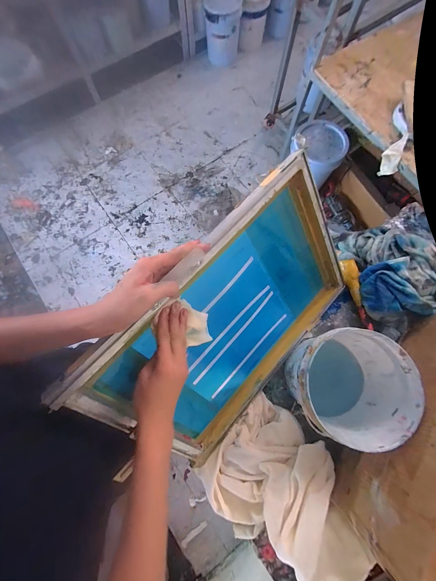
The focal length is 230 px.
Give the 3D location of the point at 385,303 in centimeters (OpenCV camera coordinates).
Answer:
(44.5, 3.4, 61.4)

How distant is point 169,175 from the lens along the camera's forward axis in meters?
1.81

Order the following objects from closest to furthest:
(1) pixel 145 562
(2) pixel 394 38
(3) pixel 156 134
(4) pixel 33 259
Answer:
(1) pixel 145 562 < (2) pixel 394 38 < (4) pixel 33 259 < (3) pixel 156 134

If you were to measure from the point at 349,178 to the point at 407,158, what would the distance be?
0.51 m

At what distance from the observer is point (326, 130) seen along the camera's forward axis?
4.329 feet

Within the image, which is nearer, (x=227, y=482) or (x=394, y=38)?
(x=227, y=482)

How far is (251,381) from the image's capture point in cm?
58.0

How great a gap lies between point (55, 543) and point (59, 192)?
2.02 metres

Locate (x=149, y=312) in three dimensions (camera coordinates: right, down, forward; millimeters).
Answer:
(-108, 36, 366)

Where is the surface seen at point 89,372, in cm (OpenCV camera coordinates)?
(-19.1, 12.2, 34.5)

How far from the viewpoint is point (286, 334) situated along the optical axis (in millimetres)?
617

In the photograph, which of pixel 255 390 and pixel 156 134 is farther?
pixel 156 134

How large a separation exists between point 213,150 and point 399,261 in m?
1.72

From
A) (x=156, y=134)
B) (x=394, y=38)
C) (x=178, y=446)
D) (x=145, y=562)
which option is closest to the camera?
(x=145, y=562)

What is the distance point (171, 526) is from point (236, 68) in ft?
11.21

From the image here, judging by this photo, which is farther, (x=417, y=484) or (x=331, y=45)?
(x=331, y=45)

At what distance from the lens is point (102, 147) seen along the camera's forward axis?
1.85 metres

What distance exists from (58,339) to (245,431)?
0.45 metres

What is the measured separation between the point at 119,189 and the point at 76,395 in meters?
1.78

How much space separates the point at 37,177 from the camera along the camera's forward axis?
1.73 meters

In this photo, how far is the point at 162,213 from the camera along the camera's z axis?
1738 millimetres

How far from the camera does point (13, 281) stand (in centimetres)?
159.5

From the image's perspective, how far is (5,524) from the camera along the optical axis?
34.6 centimetres
